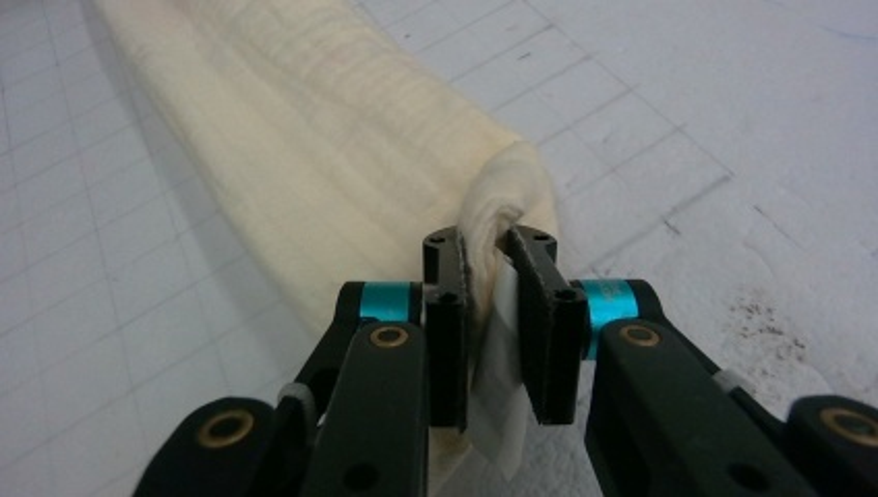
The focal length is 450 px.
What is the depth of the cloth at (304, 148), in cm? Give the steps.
Physical size ≈ 7.9 cm
Opposite edges: (224, 210), (417, 63)
Apparent size = √((417 - 224)² + (210 - 63)²) = 243 px
Distance from the camera = focal length · physical size / apparent size = 450 · 7.9 / 243 = 14.6 cm
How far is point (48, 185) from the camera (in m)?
0.16
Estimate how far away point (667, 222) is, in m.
0.12
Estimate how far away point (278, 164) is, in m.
0.14
